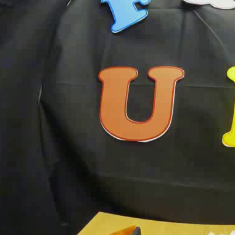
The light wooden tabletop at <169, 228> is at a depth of 566 millimeters.
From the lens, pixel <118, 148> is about 684 millimeters away.
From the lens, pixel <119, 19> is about 727 millimeters away.
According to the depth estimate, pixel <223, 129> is 534 millimeters from the camera.
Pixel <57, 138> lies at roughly 792 millimeters from the camera.
